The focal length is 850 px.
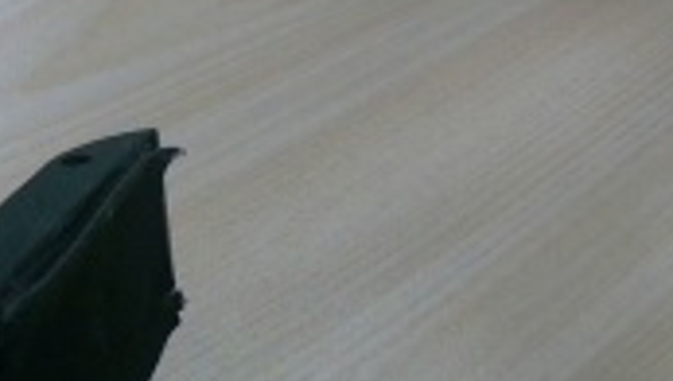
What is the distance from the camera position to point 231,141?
195mm

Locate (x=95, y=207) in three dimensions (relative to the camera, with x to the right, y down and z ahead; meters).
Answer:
(-0.022, 0.001, 0.083)

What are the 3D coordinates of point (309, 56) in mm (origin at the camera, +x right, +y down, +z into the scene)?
(-6, -34, 214)

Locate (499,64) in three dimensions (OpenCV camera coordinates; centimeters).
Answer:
(4.2, -3.2, 21.2)

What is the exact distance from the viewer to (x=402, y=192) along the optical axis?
0.611ft

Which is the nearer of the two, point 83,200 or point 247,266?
point 83,200

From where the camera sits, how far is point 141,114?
201 millimetres

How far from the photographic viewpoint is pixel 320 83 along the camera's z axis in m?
0.208

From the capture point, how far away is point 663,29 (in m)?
0.221

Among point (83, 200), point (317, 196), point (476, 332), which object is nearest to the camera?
point (83, 200)

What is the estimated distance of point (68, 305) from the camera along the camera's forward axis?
0.077m

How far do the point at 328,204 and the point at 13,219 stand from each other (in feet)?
0.355

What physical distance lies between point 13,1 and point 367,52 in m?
0.093

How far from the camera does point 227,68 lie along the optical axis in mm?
211

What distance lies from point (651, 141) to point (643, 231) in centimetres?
2.7

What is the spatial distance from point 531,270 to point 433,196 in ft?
0.089

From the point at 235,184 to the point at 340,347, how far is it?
1.79 inches

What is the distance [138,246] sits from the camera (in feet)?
0.302

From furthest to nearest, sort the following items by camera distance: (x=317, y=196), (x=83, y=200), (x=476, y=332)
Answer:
(x=317, y=196) > (x=476, y=332) > (x=83, y=200)

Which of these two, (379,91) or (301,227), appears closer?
(301,227)

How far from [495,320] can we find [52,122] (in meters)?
0.109

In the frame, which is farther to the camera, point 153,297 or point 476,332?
point 476,332

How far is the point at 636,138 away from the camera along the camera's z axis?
0.644 ft
